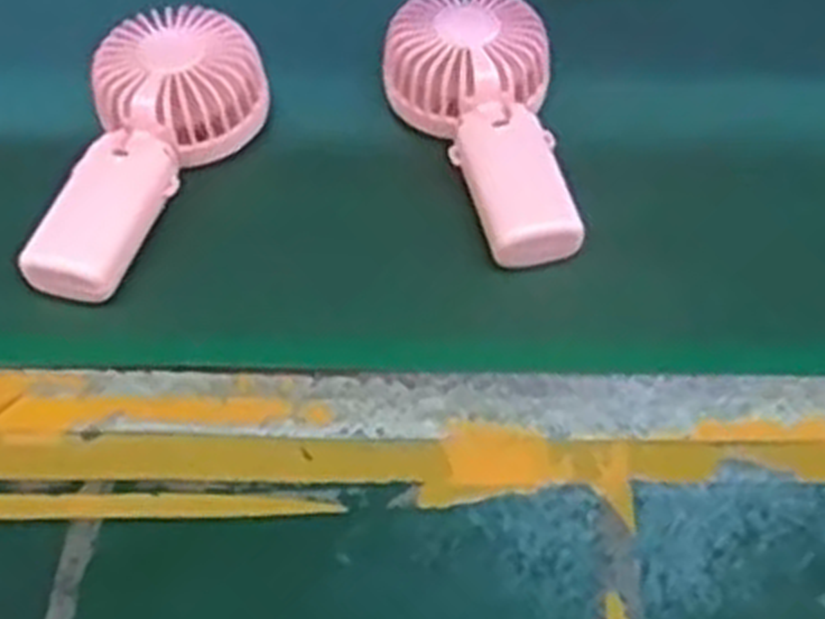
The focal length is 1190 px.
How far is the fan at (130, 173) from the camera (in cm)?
59.5
